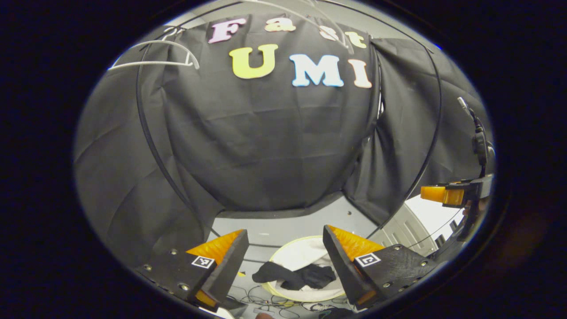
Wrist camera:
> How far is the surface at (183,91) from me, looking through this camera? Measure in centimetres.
69.4
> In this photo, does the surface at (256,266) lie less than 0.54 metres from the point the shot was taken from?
No.
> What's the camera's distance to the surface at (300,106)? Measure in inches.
34.9
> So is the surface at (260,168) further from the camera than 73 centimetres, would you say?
Yes.
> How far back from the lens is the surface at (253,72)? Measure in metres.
0.758
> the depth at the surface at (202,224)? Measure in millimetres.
917
